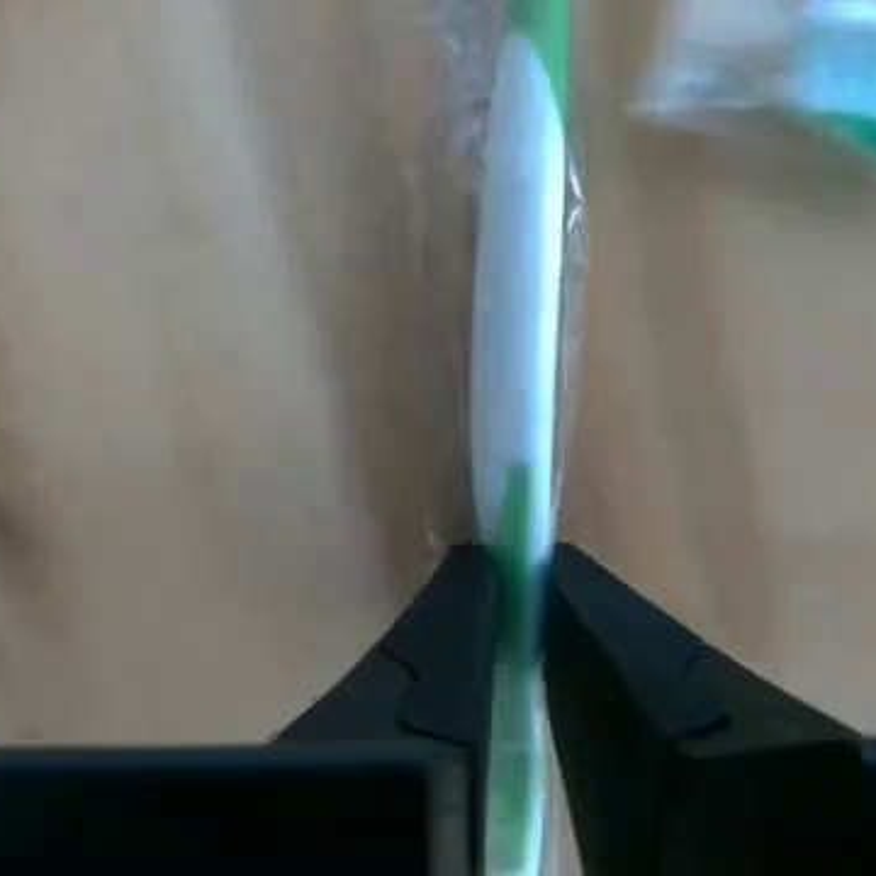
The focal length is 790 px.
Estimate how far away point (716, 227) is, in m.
0.097
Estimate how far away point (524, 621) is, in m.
0.099
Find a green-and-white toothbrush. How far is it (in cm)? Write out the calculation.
Location: (521, 417)
Edges: (471, 436), (556, 438)
Apparent size = √((556 - 471)² + (438 - 436)²) = 85 px
Actual size ≈ 1.1 cm
Distance = focal length · actual size / apparent size = 790 · 1.1 / 85 = 10.2 cm
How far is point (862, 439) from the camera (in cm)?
10.2
